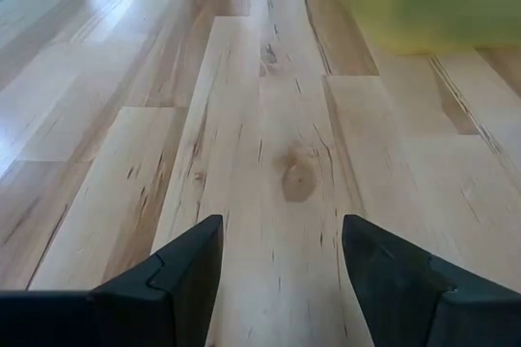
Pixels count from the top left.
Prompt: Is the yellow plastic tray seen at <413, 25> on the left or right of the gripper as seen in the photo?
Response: right

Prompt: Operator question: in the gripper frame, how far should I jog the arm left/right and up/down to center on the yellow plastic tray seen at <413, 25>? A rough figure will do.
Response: right 12 centimeters, up 8 centimeters

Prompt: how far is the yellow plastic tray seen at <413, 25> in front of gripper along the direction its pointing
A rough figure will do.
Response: 18 centimeters

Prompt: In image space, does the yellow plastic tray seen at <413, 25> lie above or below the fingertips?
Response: above

